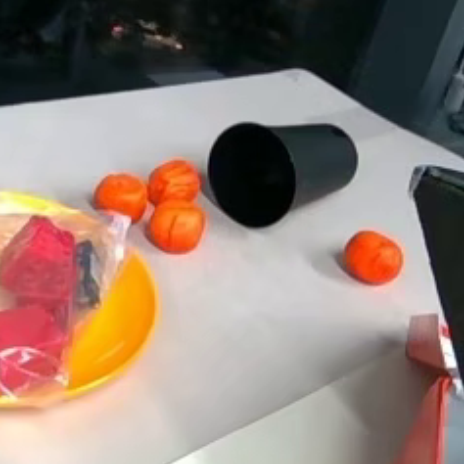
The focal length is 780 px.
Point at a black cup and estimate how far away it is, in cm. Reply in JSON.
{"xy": [269, 171], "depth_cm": 65.8}
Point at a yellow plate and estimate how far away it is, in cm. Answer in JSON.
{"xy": [112, 337], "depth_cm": 45.6}
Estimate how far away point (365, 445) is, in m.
0.425
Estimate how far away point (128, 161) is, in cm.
67.6
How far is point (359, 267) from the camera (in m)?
0.573
